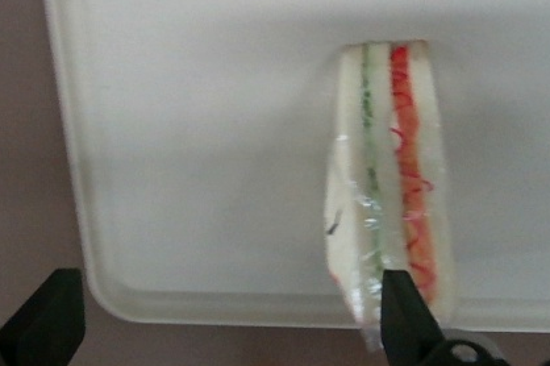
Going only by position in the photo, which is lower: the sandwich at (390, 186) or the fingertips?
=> The fingertips
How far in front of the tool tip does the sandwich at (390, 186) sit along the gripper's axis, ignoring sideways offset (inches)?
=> 3.6
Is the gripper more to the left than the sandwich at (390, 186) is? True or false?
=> True
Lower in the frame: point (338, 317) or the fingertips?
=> Point (338, 317)
